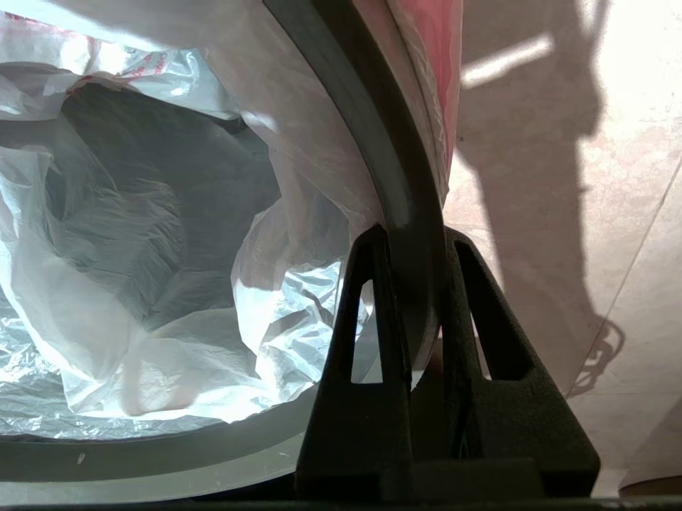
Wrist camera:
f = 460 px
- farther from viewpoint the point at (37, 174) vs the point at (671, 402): point at (671, 402)
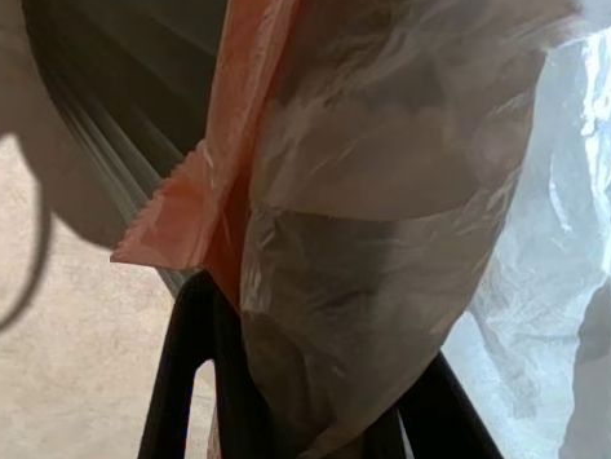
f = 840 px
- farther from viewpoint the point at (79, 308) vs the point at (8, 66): point at (79, 308)
